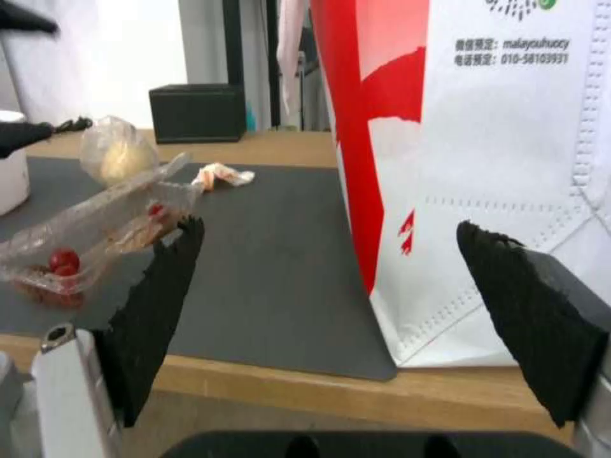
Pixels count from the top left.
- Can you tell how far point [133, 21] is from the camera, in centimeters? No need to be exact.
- about 83 cm
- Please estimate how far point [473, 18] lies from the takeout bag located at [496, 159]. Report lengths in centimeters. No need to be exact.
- about 6 cm
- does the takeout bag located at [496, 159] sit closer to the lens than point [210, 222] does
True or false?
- true
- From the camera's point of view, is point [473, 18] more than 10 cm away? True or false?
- true
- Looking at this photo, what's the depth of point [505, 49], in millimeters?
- about 168 mm
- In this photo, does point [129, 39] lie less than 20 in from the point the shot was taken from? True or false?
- false
